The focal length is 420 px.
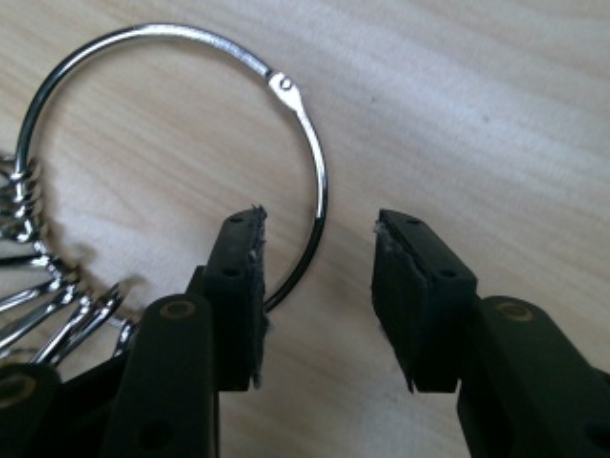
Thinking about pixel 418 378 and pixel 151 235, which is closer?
pixel 418 378

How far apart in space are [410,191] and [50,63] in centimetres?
11.1

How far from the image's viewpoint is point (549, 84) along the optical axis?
0.12 meters

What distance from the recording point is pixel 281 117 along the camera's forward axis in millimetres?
120

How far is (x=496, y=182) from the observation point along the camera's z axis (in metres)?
0.12

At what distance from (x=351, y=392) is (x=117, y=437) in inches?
3.63

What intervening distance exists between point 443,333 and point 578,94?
95 mm

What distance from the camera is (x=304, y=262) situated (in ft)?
0.40

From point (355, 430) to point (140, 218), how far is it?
0.301 ft

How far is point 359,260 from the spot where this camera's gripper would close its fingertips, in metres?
0.02

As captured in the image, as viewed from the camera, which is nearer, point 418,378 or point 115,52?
point 418,378

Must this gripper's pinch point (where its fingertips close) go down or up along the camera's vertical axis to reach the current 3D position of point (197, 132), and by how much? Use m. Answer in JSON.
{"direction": "up", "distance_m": 0.034}

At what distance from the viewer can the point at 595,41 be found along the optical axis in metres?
0.12

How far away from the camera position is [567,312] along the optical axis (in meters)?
0.13

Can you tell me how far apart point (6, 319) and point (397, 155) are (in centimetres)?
12.6

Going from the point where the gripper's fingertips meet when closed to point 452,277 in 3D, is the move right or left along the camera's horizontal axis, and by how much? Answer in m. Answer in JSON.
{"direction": "right", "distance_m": 0.022}

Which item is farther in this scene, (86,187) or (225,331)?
(86,187)

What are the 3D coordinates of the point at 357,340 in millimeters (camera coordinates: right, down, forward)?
(16, 34, 127)

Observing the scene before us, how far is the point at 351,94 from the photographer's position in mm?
121

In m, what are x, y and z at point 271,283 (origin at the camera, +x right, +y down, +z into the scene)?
(-0.010, 0.016, 0.123)

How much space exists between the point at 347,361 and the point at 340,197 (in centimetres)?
5.0

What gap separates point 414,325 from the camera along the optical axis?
0.08 meters

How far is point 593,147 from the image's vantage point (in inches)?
4.98

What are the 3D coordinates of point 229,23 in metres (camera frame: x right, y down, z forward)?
(-0.022, -0.059, 0.117)

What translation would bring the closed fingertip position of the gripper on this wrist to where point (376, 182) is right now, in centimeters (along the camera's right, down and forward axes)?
(1.8, -2.0, 1.1)
